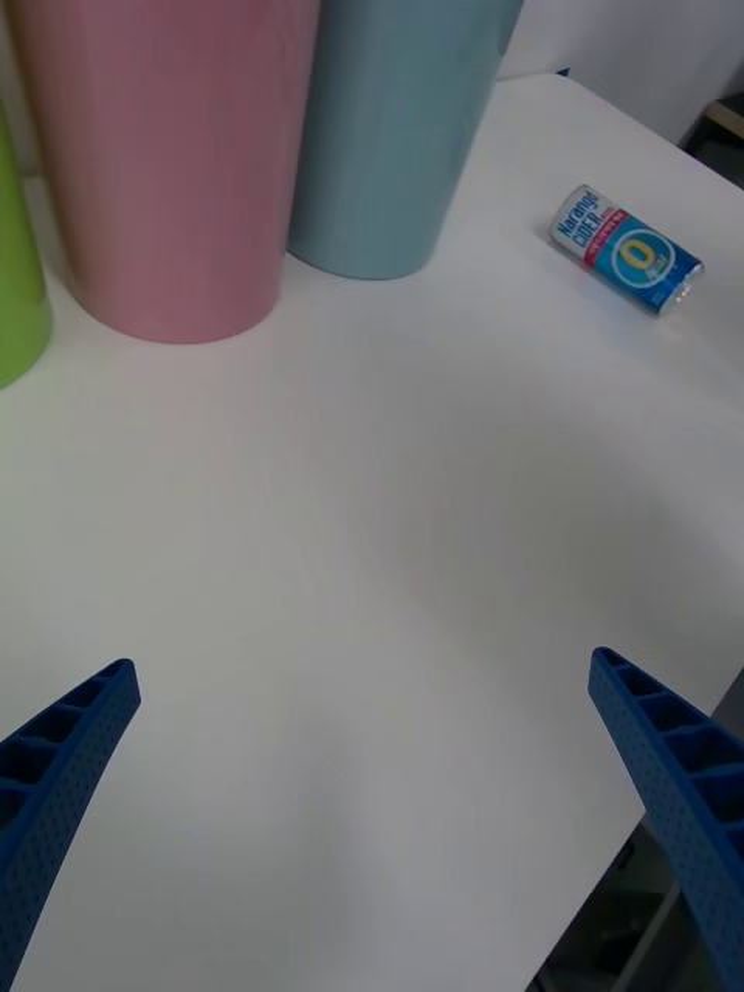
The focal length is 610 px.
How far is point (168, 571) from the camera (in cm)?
30.7
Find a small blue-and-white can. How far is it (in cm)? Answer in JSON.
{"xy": [630, 250], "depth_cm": 51.7}
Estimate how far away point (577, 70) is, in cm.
80.0
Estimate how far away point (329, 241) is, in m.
0.442
